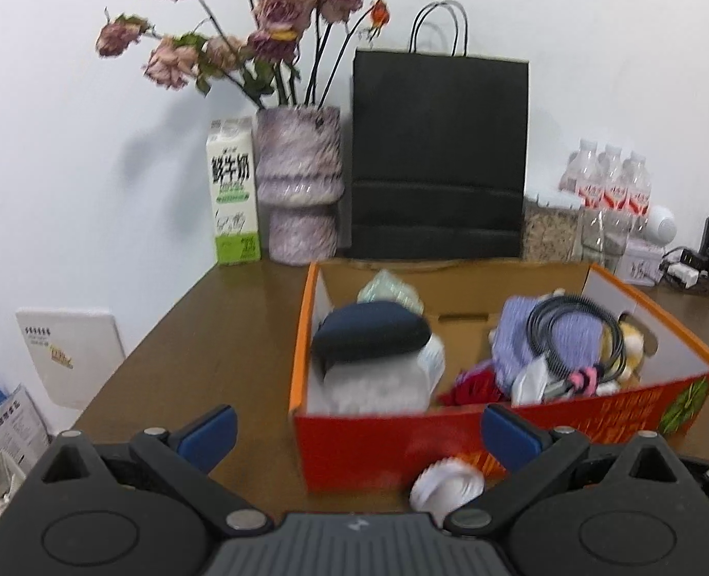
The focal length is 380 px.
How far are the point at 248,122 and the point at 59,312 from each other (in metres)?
0.715

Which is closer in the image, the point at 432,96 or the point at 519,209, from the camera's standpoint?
the point at 432,96

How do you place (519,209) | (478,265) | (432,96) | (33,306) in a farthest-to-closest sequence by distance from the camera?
(33,306) > (519,209) > (432,96) > (478,265)

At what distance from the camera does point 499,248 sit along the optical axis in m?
0.547

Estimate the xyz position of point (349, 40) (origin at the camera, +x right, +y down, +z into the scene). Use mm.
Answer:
(-9, -408, 538)

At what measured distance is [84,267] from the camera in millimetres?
733

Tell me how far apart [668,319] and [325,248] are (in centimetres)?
47.0

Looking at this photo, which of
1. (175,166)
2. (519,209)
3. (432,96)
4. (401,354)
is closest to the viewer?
(401,354)

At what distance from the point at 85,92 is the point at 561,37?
0.926 m

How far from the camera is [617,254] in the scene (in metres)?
0.511

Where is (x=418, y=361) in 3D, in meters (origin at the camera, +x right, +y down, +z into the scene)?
(0.041, 0.046, 0.237)

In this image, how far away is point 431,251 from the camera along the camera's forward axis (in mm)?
556

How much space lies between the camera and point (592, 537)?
0.044 meters

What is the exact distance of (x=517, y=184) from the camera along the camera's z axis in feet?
1.663

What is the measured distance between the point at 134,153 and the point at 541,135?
2.482ft

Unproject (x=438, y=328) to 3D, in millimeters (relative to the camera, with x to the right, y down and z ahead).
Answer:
(88, 42, 395)

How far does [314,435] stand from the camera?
0.183m

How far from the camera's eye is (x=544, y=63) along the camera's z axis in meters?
0.526

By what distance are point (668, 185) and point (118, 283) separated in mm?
1203

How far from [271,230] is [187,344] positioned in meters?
0.265

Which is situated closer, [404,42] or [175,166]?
[404,42]

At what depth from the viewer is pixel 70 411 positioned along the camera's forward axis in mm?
932
